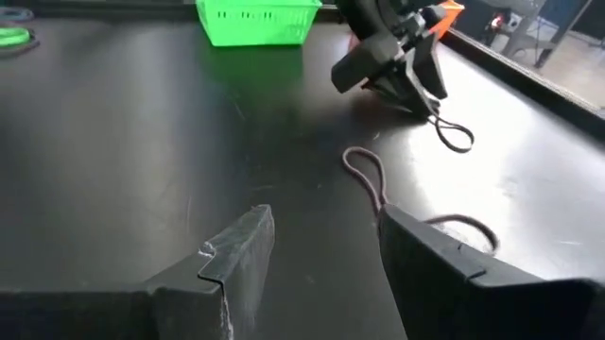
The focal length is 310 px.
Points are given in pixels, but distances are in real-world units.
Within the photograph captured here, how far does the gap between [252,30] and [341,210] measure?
28.1cm

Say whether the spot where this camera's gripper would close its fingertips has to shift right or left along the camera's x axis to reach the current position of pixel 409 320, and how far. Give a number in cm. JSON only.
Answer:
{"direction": "right", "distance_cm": 1.9}

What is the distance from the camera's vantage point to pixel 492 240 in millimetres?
218

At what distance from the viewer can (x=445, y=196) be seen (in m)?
0.245

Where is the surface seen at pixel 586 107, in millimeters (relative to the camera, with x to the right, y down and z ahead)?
(345, -77, 367)

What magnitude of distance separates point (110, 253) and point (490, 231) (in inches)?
9.92

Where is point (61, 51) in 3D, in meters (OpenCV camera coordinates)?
(-0.261, -0.130, 0.332)

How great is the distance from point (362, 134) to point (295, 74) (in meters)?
0.128

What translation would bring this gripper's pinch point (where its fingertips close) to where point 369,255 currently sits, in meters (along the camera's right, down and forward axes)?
(0.032, 0.036, 0.086)

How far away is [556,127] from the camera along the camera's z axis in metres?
0.363

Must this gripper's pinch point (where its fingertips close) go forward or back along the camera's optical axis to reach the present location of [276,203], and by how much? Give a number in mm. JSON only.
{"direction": "forward", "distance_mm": 106}

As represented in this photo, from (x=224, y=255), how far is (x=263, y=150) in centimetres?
19.1

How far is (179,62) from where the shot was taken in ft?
1.144

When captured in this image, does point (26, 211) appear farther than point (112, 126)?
No

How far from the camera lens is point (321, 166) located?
251 millimetres

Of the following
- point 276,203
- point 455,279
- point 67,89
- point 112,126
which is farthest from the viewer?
point 67,89

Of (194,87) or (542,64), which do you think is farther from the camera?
(542,64)

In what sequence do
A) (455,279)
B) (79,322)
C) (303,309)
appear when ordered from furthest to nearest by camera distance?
(303,309) → (455,279) → (79,322)

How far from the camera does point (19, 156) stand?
8.43 inches

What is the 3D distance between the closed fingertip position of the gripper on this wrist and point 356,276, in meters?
0.089

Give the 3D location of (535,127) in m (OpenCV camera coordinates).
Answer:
(0.273, -0.050, 0.354)

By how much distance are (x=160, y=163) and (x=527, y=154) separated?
345 millimetres

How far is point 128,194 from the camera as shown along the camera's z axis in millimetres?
203

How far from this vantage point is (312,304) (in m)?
0.166

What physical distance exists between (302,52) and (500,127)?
261 mm

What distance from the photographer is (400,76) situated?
0.311 m

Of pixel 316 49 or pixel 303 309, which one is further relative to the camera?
pixel 316 49
